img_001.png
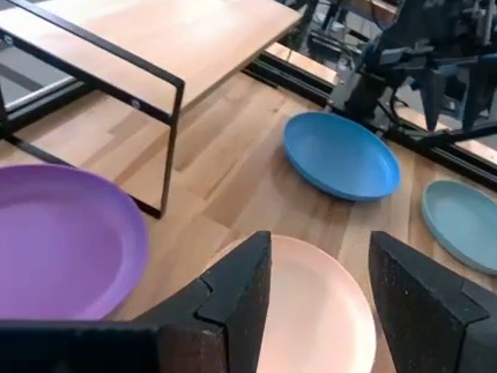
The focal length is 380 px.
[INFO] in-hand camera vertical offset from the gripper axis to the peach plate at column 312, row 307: 20.8 cm down
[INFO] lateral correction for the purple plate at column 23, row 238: Left
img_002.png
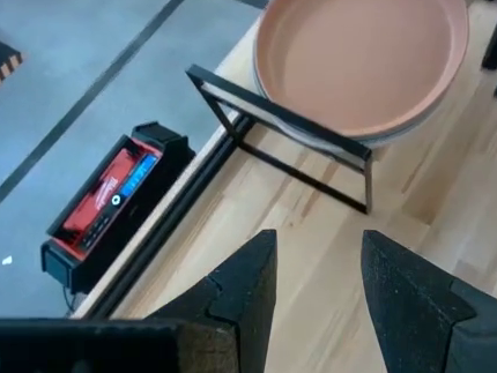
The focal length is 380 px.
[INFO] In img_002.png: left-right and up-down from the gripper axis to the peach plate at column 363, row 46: 5.7 cm right, 5.6 cm up
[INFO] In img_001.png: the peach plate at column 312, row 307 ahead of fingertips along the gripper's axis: 23.6 cm
